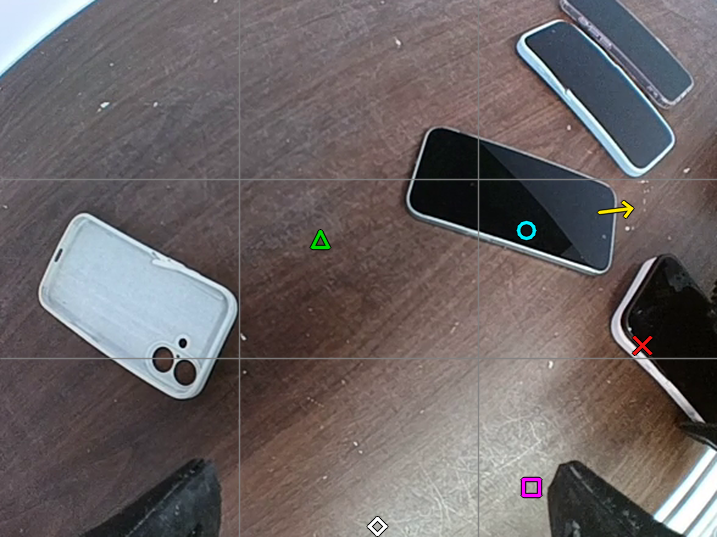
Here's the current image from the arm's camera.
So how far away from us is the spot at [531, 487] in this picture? Approx. 0.220 m
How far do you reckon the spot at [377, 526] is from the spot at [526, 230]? Approx. 0.211 m
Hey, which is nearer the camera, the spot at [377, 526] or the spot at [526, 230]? The spot at [377, 526]
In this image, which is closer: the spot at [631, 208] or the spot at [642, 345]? The spot at [642, 345]
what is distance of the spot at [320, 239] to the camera Approx. 0.258 m
